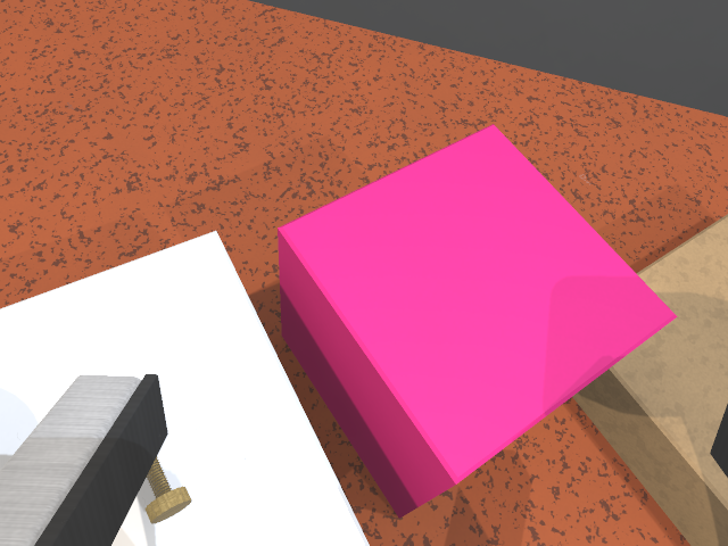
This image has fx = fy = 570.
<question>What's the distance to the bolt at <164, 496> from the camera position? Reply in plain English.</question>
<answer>The bolt at <164, 496> sits about 9.5 centimetres away.</answer>
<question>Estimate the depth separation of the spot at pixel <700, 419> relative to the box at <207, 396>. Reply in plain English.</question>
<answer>3.5 centimetres, approximately.</answer>
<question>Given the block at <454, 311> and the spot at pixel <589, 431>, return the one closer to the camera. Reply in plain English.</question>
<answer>The block at <454, 311> is closer.</answer>
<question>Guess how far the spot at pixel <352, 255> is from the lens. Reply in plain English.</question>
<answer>Approximately 11.7 centimetres.</answer>
